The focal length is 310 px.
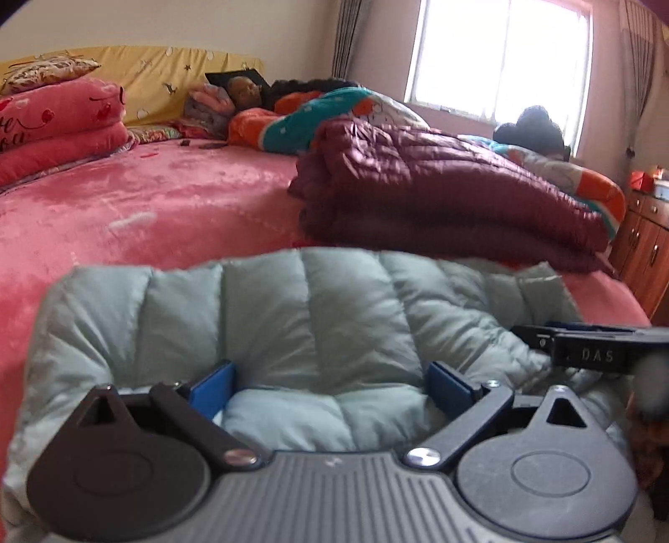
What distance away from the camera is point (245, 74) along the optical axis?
1350 millimetres

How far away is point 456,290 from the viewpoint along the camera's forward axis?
19.3 centimetres

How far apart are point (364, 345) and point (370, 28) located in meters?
2.839

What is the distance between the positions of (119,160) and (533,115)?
139.5cm

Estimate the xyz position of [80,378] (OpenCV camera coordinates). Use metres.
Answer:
(-0.103, 0.034, 0.094)

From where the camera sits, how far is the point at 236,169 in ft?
2.086

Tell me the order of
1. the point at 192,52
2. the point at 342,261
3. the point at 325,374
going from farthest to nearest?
1. the point at 192,52
2. the point at 342,261
3. the point at 325,374

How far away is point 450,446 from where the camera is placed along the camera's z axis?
0.210 feet

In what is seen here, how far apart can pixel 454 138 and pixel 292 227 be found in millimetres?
288

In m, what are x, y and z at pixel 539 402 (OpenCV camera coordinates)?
(0.066, 0.034, 0.081)

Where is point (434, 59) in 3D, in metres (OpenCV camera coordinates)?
(0.796, -1.863, 1.845)

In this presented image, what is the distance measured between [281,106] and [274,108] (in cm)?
4.7

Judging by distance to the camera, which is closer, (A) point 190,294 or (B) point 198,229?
(A) point 190,294

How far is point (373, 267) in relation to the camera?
188 millimetres

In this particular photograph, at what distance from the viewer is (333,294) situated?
6.45 inches

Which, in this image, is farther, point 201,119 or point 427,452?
point 201,119

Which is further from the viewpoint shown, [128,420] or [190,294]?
[190,294]

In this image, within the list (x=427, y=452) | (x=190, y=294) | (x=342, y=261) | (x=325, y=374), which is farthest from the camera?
(x=342, y=261)

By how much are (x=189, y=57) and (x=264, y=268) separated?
5.841 feet

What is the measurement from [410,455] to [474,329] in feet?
0.383

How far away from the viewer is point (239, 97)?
4.068 ft

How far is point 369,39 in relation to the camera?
1.914 metres

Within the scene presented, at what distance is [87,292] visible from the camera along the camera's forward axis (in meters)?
0.125
